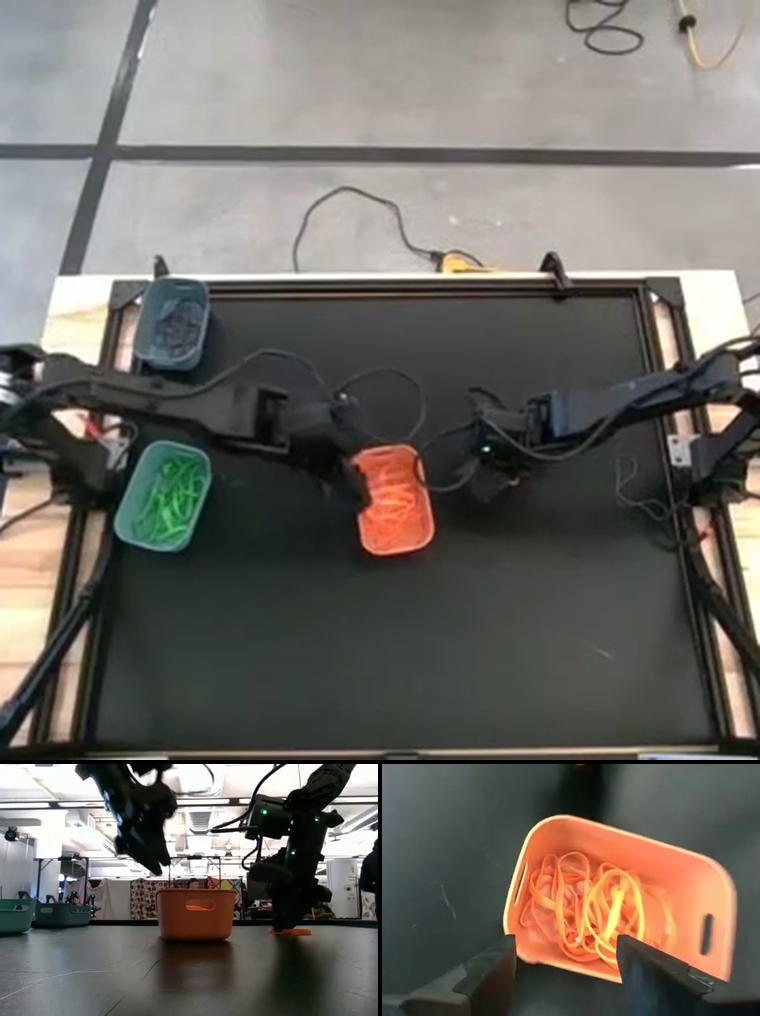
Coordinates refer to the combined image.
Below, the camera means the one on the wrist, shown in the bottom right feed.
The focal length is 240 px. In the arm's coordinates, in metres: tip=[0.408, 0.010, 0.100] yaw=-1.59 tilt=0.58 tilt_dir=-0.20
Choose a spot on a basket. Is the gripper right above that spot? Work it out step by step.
Basket: pixel (618, 900)
Where the gripper would land: (547, 950)
Gap right in the picture ≈ 0.056 m
Gap up in the picture ≈ 0.038 m
Picture right, in the arm's axes = (cos(yaw), sin(yaw)) = (cos(-1.59), sin(-1.59)) = (-0.019, -1.000)
Picture up, in the arm's axes = (-sin(yaw), cos(yaw)) = (1.000, -0.019)
Move = gap right · picture right + gap up · picture up = 0.056 · (-0.019, -1.000) + 0.038 · (1.000, -0.019) = (0.037, -0.057) m
New position = tip + move = (0.408, 0.010) + (0.037, -0.057) = (0.445, -0.047) m
Distance to move = √(0.037² + (-0.057)²) = 0.068 m
Lined up (within 0.02 m)? 0.068 ≥ 0.02, so no
